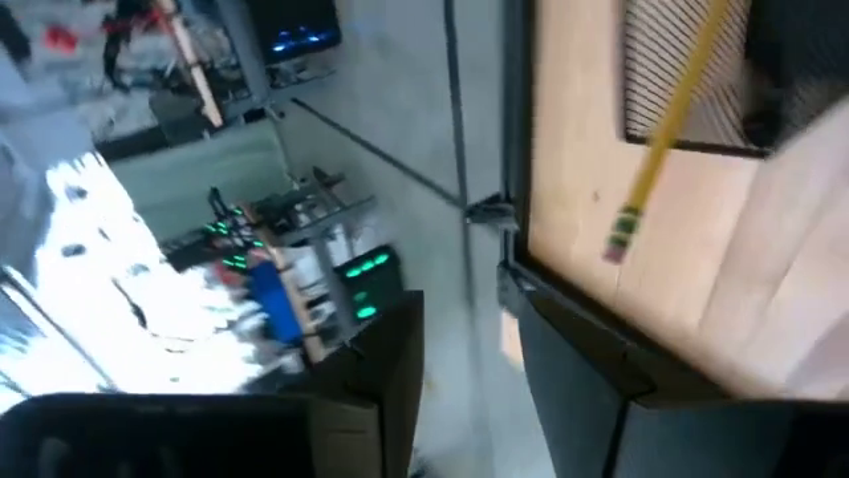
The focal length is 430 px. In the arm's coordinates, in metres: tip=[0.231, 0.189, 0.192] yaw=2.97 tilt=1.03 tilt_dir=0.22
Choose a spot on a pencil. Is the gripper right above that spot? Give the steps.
Pencil: pixel (626, 225)
Going straight down, the gripper lands at: (822, 130)
Offset right in the image ≈ -0.009 m
Offset up in the image ≈ -0.008 m
Image right, in the arm's axes = (cos(yaw), sin(yaw)) = (cos(2.97), sin(2.97)) = (-0.985, 0.171)
Image up, in the arm's axes = (-sin(yaw), cos(yaw)) = (-0.171, -0.985)
Move = offset right · image right + offset up · image up = -0.009 · (-0.985, 0.171) + (-0.008) · (-0.171, -0.985) = (0.010, 0.006) m
Goal = tip + move = (0.231, 0.189) + (0.010, 0.006) = (0.241, 0.195) m
Distance to move = √(0.010² + 0.006²) = 0.012 m
Lined up (within 0.02 m)? 0.012 < 0.02, so yes
